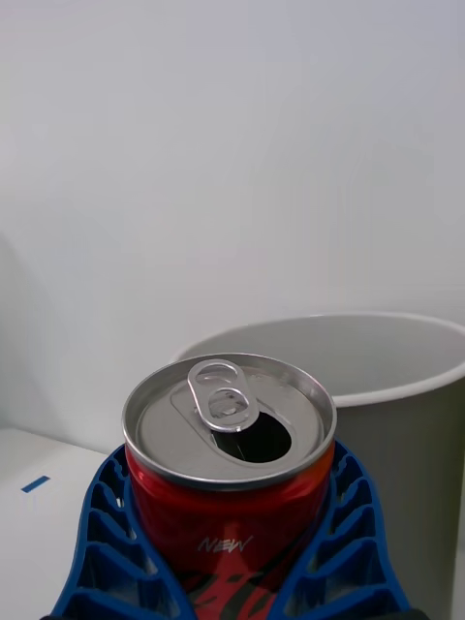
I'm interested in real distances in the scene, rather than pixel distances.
Measured point to point, the spot at pixel column 225, row 229 and the spot at pixel column 172, row 84 are one hundred fifty-nine millimetres apart.
A string stretched from the spot at pixel column 37, row 170 to the spot at pixel column 325, row 286 would measure four hundred thirty-four millimetres.
The z-distance from the camera to the spot at pixel column 108, row 391 is five hundred seventy-nine millimetres.
